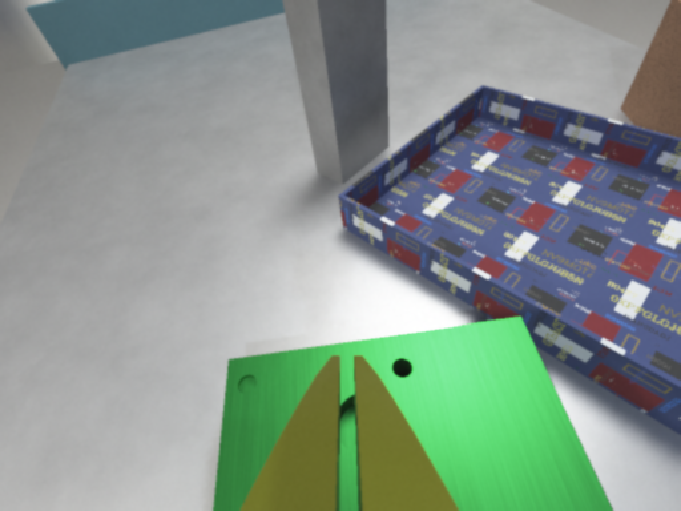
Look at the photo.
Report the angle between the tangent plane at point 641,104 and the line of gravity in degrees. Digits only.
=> 0
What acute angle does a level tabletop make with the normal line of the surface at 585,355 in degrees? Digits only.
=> 0
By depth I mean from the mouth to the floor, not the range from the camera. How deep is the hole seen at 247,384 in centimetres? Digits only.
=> 0.3
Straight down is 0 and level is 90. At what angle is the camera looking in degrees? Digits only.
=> 41
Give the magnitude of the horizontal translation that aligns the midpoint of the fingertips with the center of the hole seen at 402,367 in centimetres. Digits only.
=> 4.4
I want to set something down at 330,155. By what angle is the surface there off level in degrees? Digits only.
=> 90
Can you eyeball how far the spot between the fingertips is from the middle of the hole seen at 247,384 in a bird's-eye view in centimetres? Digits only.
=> 7.7
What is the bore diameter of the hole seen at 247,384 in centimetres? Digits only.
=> 1.2
